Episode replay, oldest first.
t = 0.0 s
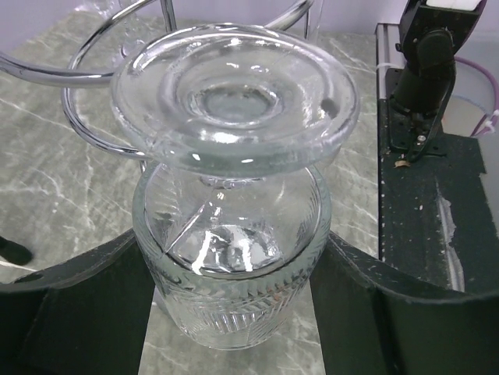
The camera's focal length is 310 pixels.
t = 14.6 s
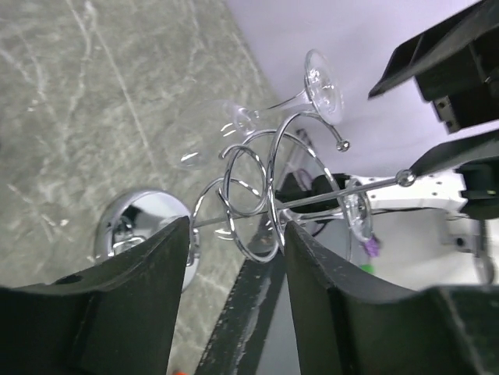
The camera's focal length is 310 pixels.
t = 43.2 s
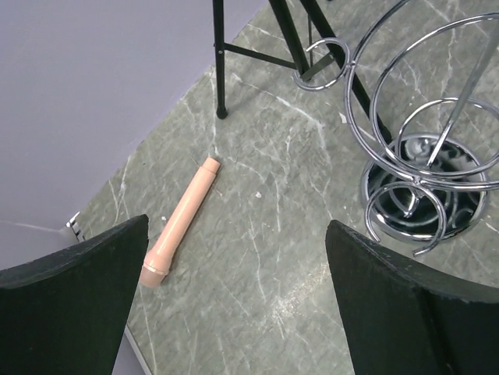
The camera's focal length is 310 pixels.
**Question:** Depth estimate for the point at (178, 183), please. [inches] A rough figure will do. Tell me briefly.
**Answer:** About 22 inches.

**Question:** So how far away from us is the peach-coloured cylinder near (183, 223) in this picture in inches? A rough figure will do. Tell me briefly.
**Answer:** Somewhere near 20 inches.

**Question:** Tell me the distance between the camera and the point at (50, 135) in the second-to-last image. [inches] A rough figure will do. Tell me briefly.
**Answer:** It's roughly 13 inches from the lens.

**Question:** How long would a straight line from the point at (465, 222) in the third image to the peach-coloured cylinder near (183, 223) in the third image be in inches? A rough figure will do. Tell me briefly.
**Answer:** About 16 inches, straight-line.

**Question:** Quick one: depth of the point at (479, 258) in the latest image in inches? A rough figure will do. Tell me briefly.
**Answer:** Around 14 inches.

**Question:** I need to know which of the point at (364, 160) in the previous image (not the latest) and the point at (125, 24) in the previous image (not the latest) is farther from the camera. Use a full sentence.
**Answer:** It's the point at (364, 160) in the previous image (not the latest).

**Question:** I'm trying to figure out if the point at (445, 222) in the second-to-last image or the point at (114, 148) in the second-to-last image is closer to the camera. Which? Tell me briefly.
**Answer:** The point at (114, 148) in the second-to-last image.

